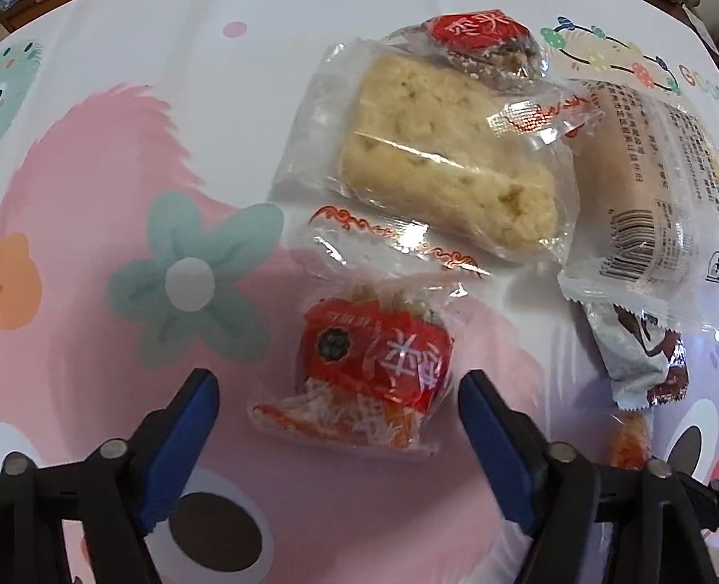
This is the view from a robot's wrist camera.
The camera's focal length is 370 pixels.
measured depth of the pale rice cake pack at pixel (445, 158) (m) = 0.112
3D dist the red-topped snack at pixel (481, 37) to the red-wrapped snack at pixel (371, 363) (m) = 0.119
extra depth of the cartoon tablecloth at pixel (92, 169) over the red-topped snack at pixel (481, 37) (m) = 0.027
